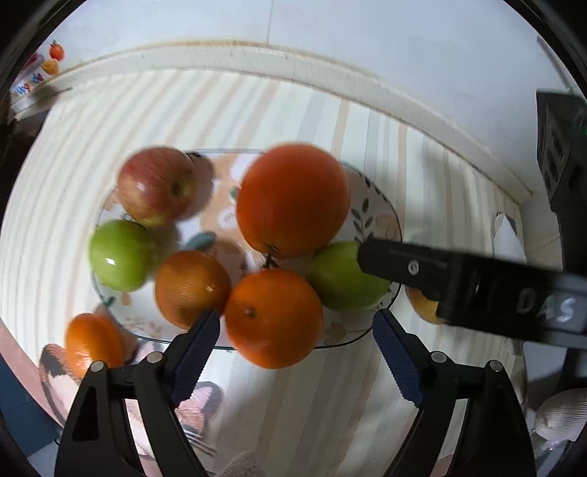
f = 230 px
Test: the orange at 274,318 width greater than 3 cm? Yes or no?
yes
